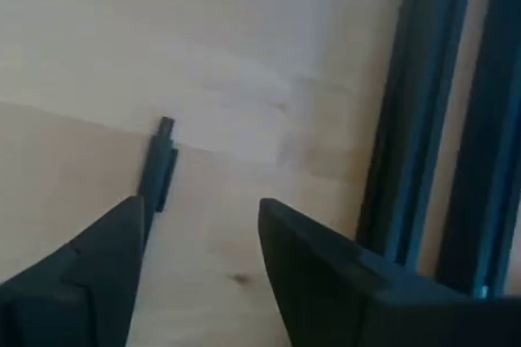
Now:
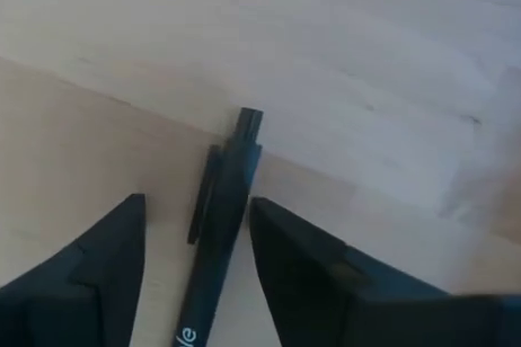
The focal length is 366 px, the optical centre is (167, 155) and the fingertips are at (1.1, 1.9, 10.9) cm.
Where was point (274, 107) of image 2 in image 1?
[175, 110]
